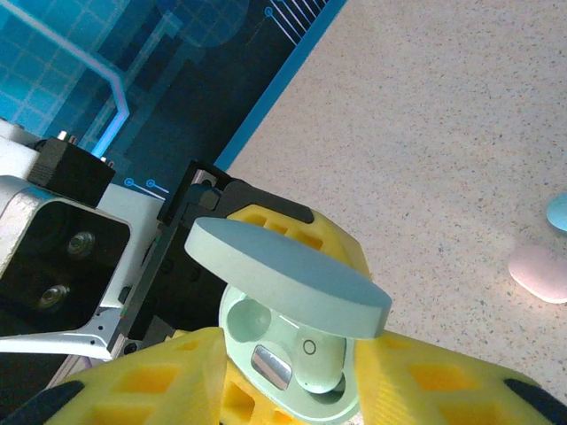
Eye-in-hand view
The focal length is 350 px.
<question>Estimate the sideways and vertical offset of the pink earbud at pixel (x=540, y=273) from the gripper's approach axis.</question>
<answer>Move 9.5 in to the right and 4.7 in down.</answer>
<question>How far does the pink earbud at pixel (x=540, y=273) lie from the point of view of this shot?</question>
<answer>Close to 12.8 in.</answer>
